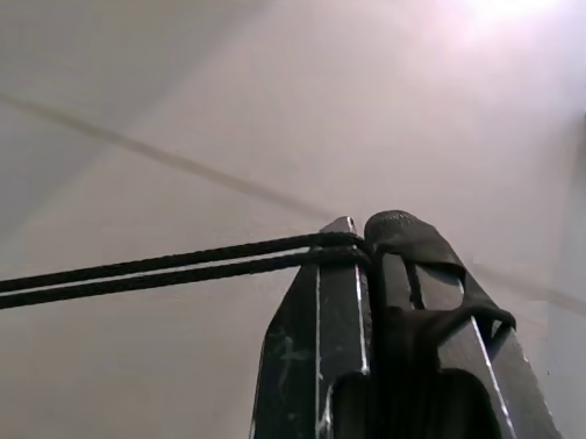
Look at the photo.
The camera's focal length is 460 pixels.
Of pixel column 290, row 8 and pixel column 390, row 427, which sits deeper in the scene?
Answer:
pixel column 290, row 8
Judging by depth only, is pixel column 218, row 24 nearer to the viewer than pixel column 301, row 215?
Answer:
no
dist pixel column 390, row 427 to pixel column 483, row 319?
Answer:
20 mm
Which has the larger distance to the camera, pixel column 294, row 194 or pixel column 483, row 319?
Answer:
pixel column 294, row 194
